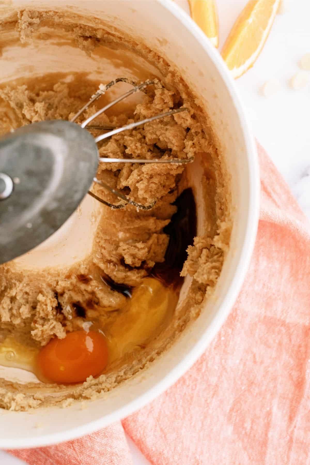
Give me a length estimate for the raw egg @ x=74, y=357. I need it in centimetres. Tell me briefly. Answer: Around 4.3 centimetres, longest side.
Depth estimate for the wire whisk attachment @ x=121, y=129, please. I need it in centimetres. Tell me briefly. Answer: I'd say 33.2 centimetres.
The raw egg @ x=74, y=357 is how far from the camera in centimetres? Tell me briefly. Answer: Close to 38.7 centimetres.
